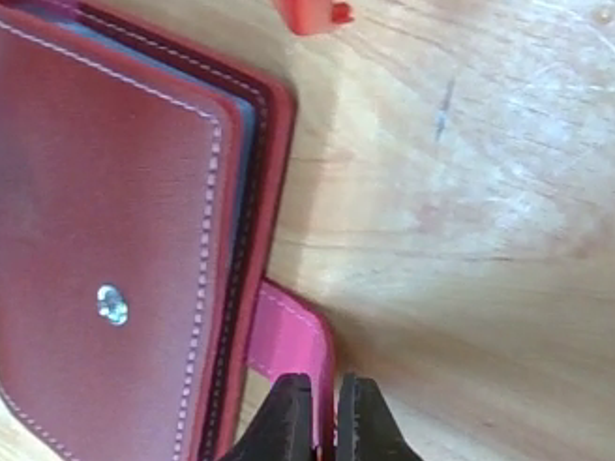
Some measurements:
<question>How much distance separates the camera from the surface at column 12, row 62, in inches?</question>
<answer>6.5</answer>
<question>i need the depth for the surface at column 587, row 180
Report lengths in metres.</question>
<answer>0.123</answer>
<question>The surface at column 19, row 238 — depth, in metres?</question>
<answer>0.181</answer>
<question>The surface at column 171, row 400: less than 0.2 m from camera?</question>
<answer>yes</answer>
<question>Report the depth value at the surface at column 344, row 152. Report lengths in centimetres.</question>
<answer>14.8</answer>
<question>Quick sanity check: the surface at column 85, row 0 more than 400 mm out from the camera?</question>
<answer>no</answer>
